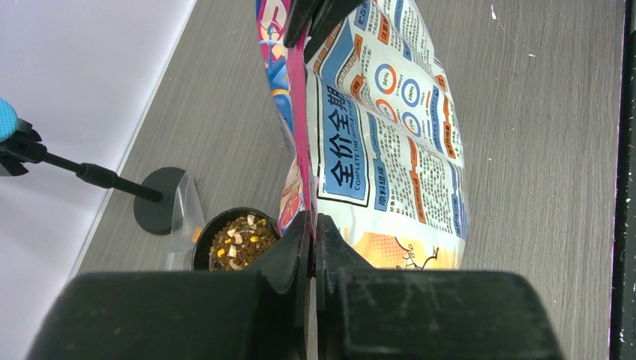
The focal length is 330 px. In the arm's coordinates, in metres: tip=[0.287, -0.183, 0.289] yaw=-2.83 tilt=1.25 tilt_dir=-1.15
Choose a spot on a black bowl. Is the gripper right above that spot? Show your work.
Black bowl: pixel (235, 213)
Spot straight below the gripper: (385, 271)
Offset right in the image ≈ -0.184 m
Offset up in the image ≈ 0.076 m
Image right, in the arm's axes = (cos(yaw), sin(yaw)) = (cos(-2.83), sin(-2.83)) = (-0.952, -0.307)
Image up, in the arm's axes = (-sin(yaw), cos(yaw)) = (0.307, -0.952)
Move = offset right × image right + offset up × image up = -0.184 × (-0.952, -0.307) + 0.076 × (0.307, -0.952) = (0.198, -0.016) m
Target = tip + move = (0.287, -0.183) + (0.198, -0.016) = (0.485, -0.199) m
Length of the move = √(0.198² + (-0.016)²) = 0.199 m
Lined up (within 0.02 m)? 0.199 ≥ 0.02, so no
